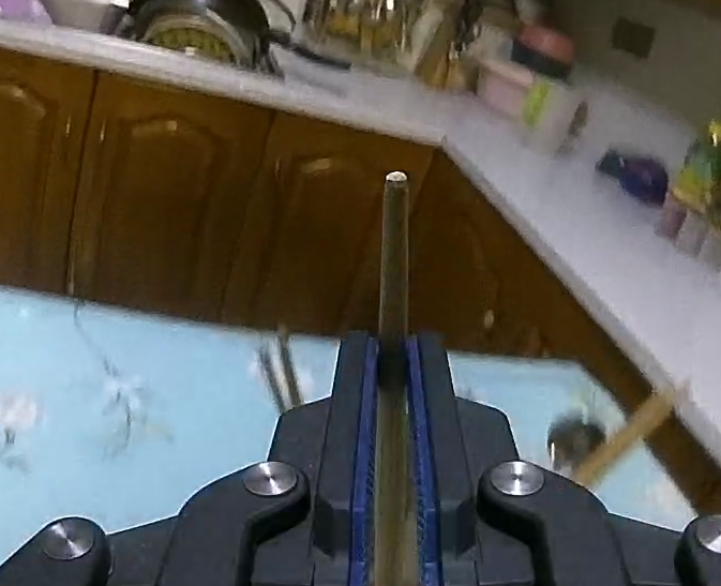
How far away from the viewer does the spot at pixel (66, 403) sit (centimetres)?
48.1
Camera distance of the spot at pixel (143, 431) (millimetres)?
490
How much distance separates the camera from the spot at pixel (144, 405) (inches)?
20.2
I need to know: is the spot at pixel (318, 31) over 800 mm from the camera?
Yep
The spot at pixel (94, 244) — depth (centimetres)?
127.1
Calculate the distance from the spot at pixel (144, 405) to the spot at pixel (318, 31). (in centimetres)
140.5
